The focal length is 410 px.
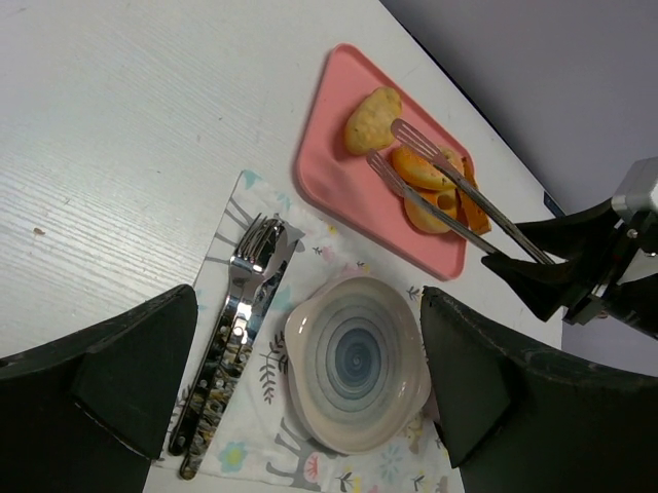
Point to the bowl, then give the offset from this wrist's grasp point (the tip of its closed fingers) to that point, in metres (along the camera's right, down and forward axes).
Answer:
[355, 359], offset (0.042, 0.103, 0.290)

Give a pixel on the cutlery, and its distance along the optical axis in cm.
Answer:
[242,278], 36.8 cm

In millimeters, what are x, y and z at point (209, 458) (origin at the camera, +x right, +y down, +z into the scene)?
(-94, 174, 335)

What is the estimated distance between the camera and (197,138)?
1.218ft

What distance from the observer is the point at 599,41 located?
0.57 metres

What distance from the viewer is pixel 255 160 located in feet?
1.33

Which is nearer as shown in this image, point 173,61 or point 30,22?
point 30,22

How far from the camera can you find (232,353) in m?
0.35

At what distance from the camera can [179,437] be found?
12.56 inches

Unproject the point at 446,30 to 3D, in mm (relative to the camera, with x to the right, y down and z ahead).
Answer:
(198, -347, 629)

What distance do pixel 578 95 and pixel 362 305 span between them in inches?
20.40

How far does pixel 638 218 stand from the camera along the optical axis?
24.3cm

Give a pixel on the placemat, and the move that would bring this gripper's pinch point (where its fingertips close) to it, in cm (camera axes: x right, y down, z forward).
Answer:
[248,452], offset (-5.9, 16.3, 20.6)

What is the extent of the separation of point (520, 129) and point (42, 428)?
2.728 ft

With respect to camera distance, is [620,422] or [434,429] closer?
[620,422]

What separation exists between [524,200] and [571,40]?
0.29 meters

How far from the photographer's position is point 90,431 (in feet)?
0.27

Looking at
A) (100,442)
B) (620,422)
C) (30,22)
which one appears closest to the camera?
(620,422)

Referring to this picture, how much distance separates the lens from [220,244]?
0.37 m

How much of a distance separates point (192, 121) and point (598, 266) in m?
0.35
